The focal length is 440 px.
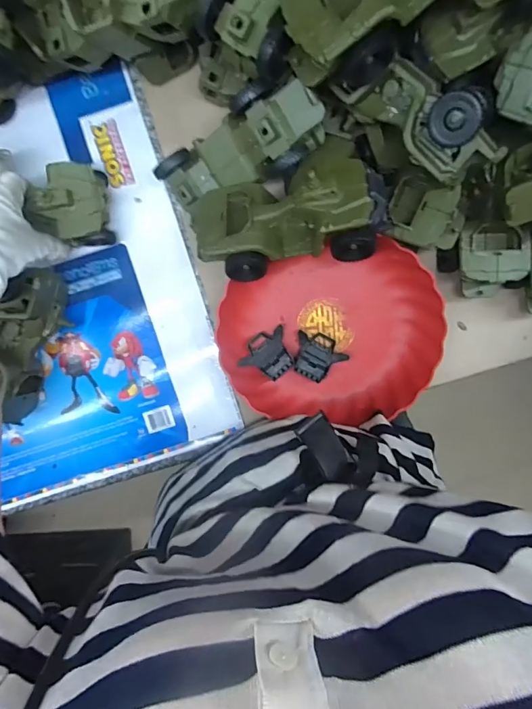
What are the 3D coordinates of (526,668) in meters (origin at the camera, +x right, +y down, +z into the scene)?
(0.103, 0.124, 0.173)

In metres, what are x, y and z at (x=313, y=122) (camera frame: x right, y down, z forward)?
(0.044, -0.219, 0.413)

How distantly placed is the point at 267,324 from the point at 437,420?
1220 mm

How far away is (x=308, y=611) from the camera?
216mm

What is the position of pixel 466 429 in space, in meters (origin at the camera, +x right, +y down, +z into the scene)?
(0.684, 0.256, 1.498)

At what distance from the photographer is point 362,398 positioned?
540 mm

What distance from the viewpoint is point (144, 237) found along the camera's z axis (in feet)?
1.761

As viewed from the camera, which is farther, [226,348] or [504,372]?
[504,372]

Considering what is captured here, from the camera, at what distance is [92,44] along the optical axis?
1.439 feet

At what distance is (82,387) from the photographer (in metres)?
0.544

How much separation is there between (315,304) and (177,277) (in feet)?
0.565

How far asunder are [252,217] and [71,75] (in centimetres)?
30.5

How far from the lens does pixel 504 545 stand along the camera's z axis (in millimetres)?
235

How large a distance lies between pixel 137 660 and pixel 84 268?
0.444 meters

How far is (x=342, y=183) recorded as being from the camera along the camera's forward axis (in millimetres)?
394

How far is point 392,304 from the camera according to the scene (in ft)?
1.710

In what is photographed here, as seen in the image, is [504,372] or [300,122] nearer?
[300,122]

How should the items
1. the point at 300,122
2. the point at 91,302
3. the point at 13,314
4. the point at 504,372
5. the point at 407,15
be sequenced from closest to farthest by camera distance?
the point at 407,15
the point at 300,122
the point at 13,314
the point at 91,302
the point at 504,372

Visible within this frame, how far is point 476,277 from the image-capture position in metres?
0.481

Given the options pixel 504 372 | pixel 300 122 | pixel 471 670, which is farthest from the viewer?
pixel 504 372

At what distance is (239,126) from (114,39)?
0.157 metres

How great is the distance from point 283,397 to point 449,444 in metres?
1.211

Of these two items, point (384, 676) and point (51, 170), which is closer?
point (384, 676)
